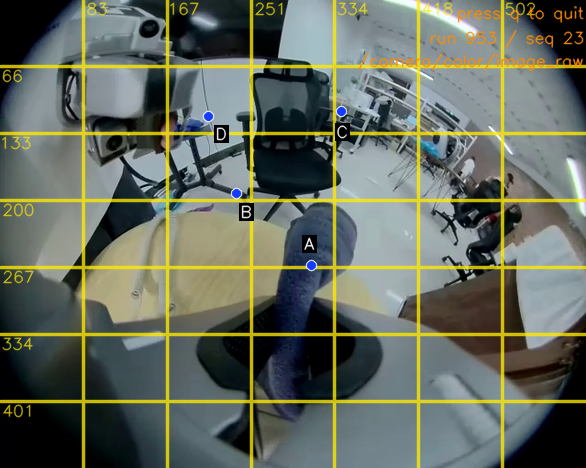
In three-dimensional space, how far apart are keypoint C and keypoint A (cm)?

257.8 centimetres

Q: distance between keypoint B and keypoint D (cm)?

83.9 centimetres

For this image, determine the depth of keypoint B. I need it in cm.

104.4 centimetres

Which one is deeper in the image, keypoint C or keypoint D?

keypoint C

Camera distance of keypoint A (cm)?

8.7 centimetres

